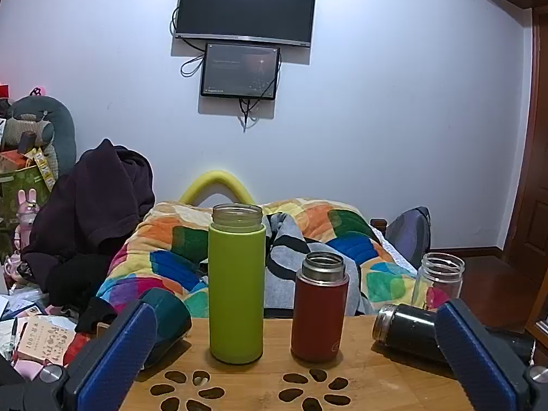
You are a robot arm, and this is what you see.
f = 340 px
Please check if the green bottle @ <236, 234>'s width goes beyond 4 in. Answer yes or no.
no
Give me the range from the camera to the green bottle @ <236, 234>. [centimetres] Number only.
33.5
